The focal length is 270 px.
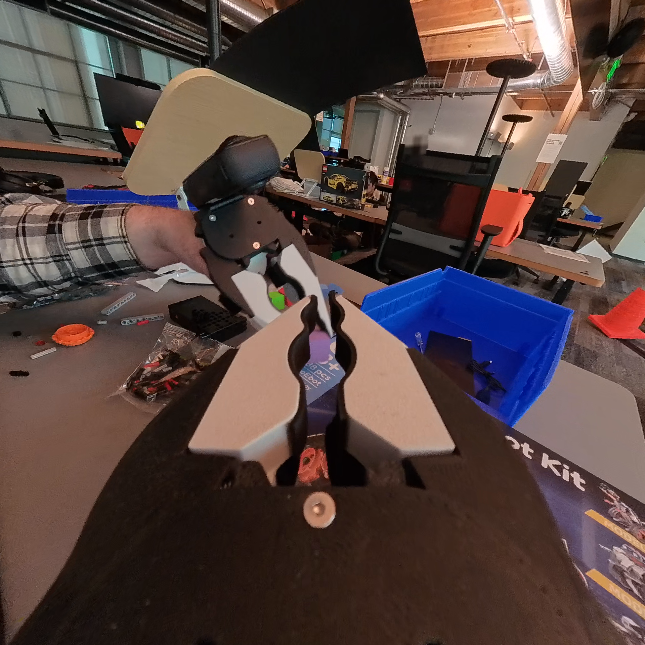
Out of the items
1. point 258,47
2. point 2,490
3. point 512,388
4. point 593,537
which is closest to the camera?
point 593,537

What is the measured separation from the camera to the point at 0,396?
27.3 cm

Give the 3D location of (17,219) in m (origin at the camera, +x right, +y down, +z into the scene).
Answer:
(-0.309, -0.104, 0.274)

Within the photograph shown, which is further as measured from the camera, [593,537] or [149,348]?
[149,348]

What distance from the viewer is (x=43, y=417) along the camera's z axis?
261 mm

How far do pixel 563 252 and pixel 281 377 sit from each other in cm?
219.5

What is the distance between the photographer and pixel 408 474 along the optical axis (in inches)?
2.38

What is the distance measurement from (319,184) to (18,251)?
2.294 metres

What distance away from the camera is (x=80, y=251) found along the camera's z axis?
28.4 cm

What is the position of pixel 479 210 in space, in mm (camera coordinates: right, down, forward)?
(690, -491, 1187)

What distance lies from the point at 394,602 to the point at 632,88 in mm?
8437

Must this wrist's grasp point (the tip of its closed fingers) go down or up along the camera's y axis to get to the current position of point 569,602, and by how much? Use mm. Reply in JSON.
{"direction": "down", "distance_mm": 59}

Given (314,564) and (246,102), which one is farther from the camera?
(246,102)

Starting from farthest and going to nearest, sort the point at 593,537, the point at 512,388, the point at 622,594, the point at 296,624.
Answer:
the point at 512,388 → the point at 593,537 → the point at 622,594 → the point at 296,624

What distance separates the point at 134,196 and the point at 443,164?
1.185 m

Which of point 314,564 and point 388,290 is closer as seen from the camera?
point 314,564

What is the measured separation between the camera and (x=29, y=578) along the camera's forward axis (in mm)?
170

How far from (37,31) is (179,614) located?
344.25 inches

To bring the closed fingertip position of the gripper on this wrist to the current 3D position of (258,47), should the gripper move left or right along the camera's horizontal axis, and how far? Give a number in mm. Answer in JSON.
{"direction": "left", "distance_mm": 76}

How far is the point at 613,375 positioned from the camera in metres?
1.838

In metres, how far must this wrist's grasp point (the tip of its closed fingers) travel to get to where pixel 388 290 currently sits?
0.268

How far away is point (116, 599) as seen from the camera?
0.129 ft

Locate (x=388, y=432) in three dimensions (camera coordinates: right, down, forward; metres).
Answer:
(0.016, 0.027, 0.067)

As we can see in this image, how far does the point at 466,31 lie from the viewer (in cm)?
478.5

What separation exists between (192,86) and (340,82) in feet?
0.775

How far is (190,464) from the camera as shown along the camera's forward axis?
6.0cm

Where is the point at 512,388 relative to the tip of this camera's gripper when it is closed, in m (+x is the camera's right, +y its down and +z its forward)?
(0.270, 0.110, 0.234)
